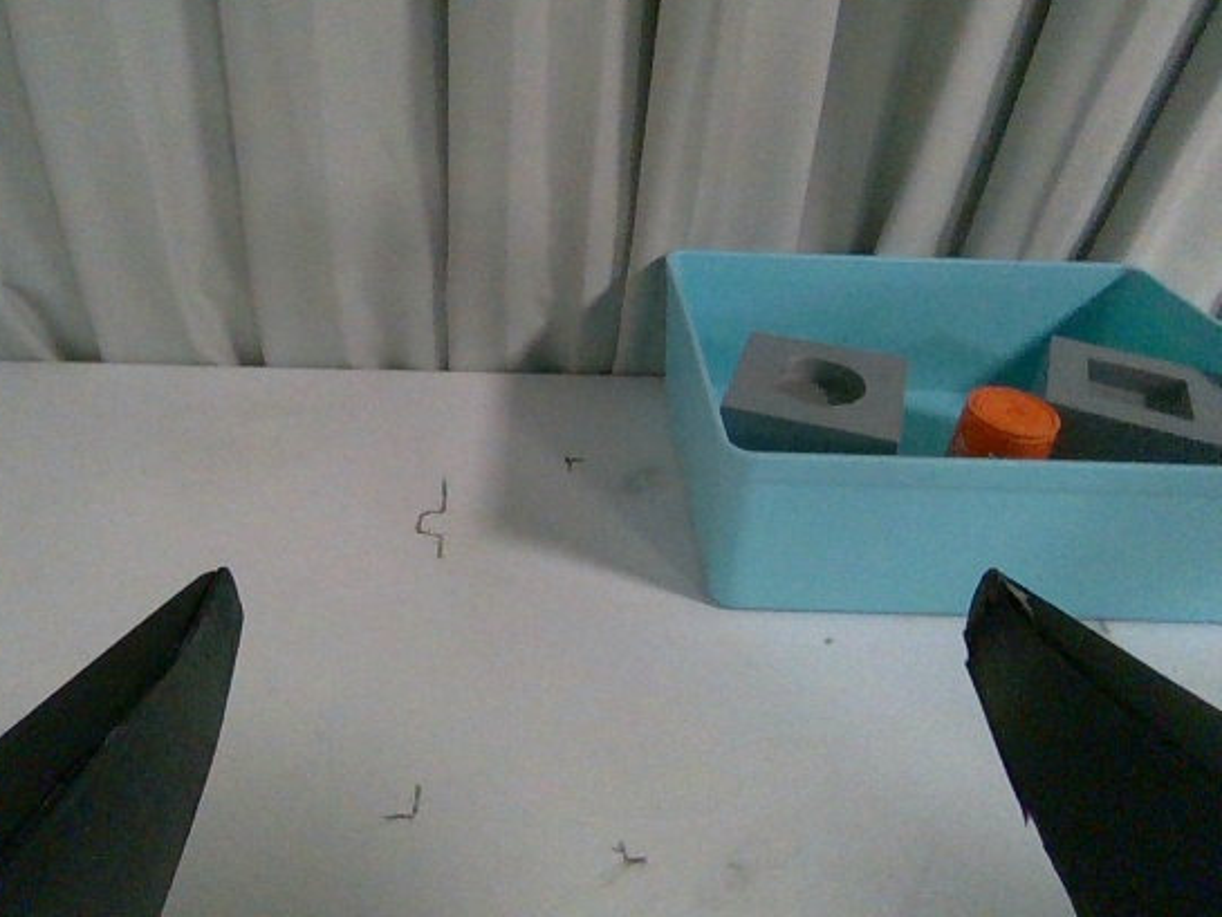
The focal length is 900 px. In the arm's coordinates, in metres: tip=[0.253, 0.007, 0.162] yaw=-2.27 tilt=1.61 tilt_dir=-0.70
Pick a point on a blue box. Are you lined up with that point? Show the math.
Blue box: pixel (821, 548)
Spot straight below the gripper: below the picture
Error right in the picture ≈ 0.151 m
Error up in the picture ≈ 0.265 m
Picture right, in the arm's axes = (cos(yaw), sin(yaw)) = (cos(-2.27), sin(-2.27)) = (-0.644, -0.765)
Picture up, in the arm's axes = (-sin(yaw), cos(yaw)) = (0.765, -0.644)
Move = error right * picture right + error up * picture up = 0.151 * (-0.644, -0.765) + 0.265 * (0.765, -0.644) = (0.105, -0.286) m
Target = tip + move = (0.253, 0.007) + (0.105, -0.286) = (0.358, -0.279) m
Distance to move = sqrt(0.105^2 + (-0.286)^2) = 0.305 m
Lined up (within 0.02 m)? 0.305 >= 0.02, so no
